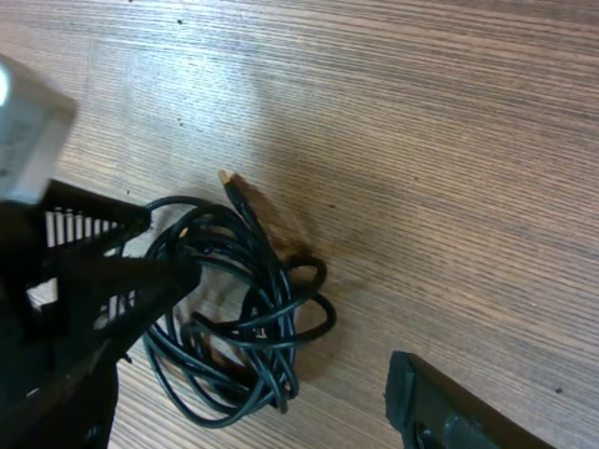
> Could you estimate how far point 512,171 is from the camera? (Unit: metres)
around 0.216 metres
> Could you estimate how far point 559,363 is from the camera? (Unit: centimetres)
around 22.3 centimetres
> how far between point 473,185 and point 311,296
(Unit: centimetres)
around 10.7 centimetres
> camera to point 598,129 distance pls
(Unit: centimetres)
around 20.3 centimetres
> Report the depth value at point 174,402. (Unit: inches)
around 11.5 inches
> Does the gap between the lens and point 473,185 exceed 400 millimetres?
no
